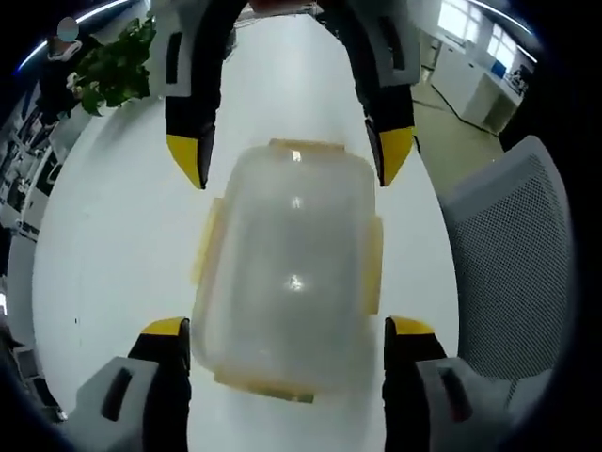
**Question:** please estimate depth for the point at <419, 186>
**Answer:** approximately 21 cm

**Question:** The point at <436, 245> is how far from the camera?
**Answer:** approximately 18 cm

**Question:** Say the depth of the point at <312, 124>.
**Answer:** approximately 26 cm

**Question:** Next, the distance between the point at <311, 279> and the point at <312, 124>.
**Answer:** approximately 21 cm

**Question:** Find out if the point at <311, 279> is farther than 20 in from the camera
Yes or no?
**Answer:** no

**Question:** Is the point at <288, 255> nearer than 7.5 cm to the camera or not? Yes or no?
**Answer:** no

